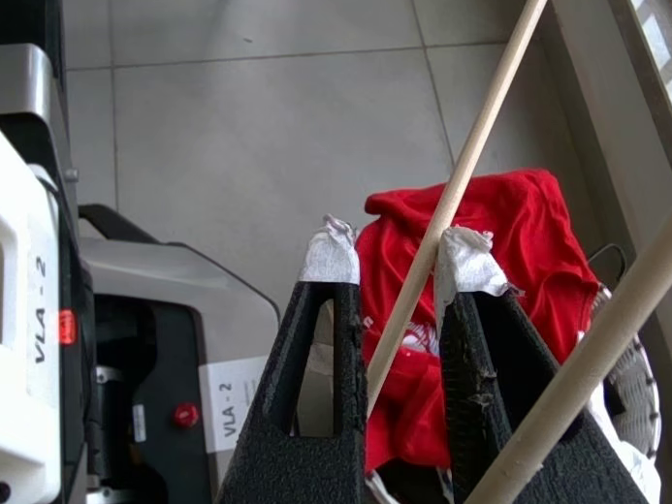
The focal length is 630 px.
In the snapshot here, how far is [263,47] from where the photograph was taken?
126.5 cm

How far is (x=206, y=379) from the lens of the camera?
752 mm

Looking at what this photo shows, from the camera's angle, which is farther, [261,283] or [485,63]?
[485,63]

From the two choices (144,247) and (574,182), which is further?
(574,182)

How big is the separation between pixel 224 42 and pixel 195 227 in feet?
1.33

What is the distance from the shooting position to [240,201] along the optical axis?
1130mm

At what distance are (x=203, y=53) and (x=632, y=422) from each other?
99.7 centimetres

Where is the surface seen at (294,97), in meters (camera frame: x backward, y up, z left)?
(-1.222, 0.297, 0.079)

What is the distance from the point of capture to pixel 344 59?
49.80 inches

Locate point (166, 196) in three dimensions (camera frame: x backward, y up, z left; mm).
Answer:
(-1125, 99, 299)

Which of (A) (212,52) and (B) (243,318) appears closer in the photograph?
(B) (243,318)

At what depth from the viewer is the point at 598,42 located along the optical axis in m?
1.10

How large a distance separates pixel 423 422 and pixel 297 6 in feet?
3.22

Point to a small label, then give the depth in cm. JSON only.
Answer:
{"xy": [225, 412], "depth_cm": 73.8}

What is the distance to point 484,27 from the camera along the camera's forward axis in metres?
1.32

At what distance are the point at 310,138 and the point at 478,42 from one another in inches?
16.55

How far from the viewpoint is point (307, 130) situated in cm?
119.6

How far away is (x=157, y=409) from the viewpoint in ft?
2.43
